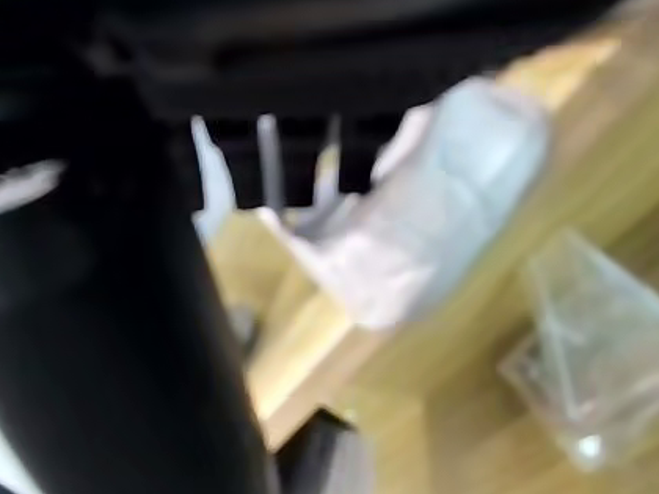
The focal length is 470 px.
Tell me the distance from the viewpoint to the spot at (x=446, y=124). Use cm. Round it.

14 centimeters.

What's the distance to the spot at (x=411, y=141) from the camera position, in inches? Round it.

6 inches.

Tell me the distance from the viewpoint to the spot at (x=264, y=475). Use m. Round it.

0.08 meters.

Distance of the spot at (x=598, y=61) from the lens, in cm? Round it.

12 centimeters.

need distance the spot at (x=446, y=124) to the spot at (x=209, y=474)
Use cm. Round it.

11 centimeters.

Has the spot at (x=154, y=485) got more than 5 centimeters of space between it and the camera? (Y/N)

Y.

